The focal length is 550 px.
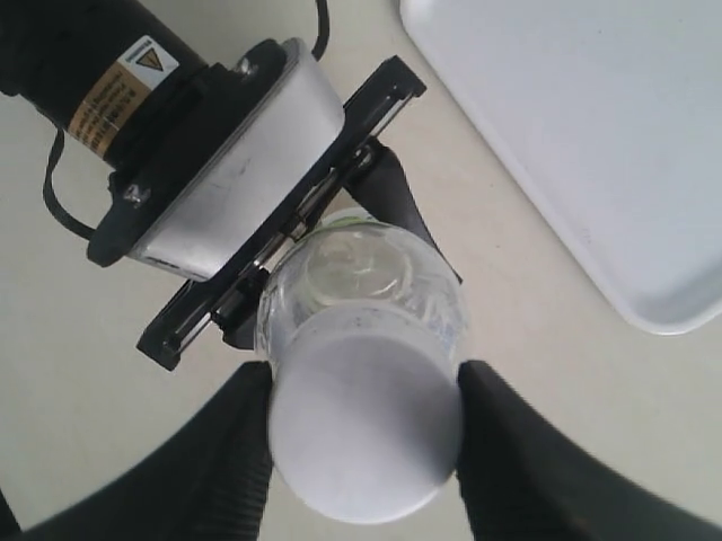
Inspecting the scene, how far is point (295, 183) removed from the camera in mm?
160

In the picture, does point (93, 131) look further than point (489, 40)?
No

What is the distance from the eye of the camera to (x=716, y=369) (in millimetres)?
321

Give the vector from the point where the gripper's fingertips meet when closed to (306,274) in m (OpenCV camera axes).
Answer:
(-0.017, -0.026, 0.045)

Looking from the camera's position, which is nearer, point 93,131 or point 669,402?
point 93,131

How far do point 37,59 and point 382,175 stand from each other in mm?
131

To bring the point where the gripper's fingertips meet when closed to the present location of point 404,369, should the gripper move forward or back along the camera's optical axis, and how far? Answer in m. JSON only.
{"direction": "back", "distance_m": 0.020}

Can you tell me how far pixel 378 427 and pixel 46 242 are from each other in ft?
1.105

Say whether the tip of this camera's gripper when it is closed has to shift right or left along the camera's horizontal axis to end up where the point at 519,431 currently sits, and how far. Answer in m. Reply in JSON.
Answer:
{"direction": "right", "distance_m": 0.023}

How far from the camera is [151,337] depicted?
24.6cm

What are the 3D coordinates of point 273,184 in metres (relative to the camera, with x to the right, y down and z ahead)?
(-0.024, -0.018, 0.158)

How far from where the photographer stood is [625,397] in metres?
0.323

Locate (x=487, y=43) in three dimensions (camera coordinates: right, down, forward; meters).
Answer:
(0.077, -0.121, 0.333)

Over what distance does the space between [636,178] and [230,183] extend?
26.4 centimetres

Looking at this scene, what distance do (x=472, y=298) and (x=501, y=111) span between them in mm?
113

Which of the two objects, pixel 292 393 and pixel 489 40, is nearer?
pixel 292 393

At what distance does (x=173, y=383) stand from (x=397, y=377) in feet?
0.916

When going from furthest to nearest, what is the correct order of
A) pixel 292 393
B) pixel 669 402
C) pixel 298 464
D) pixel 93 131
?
1. pixel 669 402
2. pixel 93 131
3. pixel 292 393
4. pixel 298 464

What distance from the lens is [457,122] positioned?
33.6 cm

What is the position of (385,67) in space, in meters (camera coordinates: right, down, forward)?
(0.011, -0.076, 0.235)

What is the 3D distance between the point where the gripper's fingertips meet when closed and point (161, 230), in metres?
0.074

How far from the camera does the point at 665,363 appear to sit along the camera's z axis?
323 mm

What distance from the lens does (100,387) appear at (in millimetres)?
349

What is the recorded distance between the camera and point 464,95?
33.1cm

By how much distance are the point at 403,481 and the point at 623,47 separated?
0.328 m

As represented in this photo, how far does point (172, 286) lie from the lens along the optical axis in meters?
0.346

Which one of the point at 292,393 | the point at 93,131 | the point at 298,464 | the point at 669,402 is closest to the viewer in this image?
the point at 298,464
